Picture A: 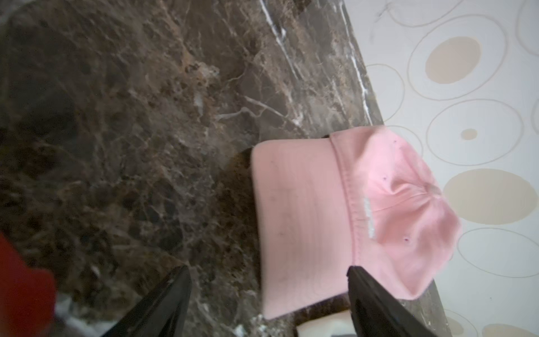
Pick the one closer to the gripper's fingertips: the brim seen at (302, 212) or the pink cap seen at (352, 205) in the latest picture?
The brim.
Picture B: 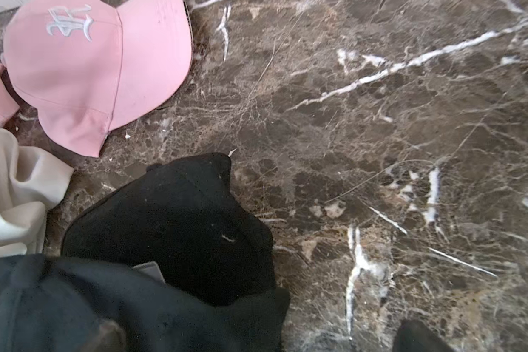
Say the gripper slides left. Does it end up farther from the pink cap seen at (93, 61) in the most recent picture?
No.
